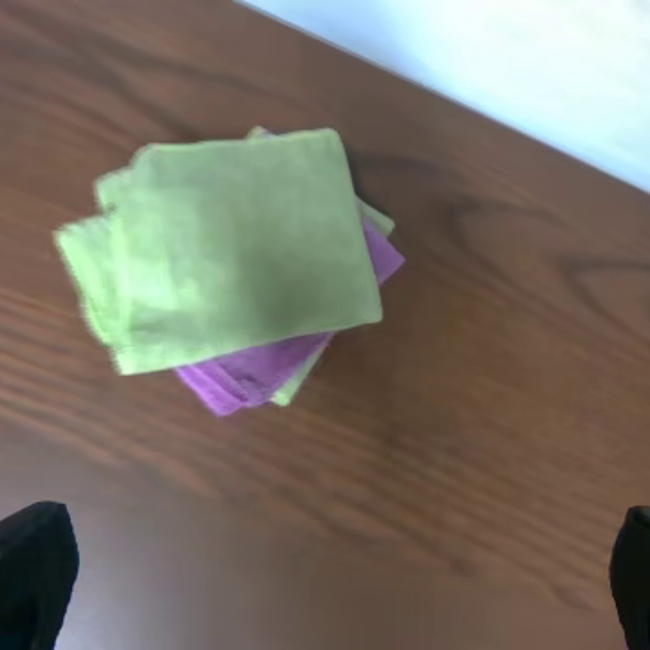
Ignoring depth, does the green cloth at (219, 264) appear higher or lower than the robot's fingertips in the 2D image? higher
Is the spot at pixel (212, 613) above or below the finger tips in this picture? below
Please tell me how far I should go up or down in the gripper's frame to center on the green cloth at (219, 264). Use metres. 0.036 down
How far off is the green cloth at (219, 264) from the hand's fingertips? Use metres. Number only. 0.237
